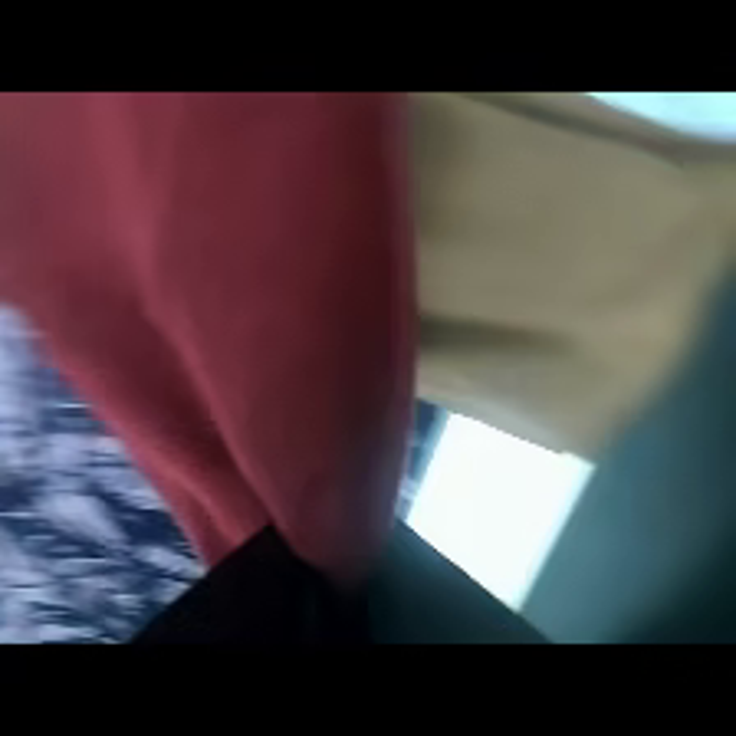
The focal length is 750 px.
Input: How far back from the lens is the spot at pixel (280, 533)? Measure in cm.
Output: about 13.6 centimeters
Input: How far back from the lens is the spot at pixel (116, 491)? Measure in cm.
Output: about 55.5 centimeters
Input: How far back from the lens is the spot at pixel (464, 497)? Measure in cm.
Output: about 46.2 centimeters
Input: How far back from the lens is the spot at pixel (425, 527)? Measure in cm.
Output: about 47.9 centimeters
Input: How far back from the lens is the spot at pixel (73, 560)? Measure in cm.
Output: about 60.6 centimeters
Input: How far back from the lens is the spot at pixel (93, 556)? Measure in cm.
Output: about 59.7 centimeters
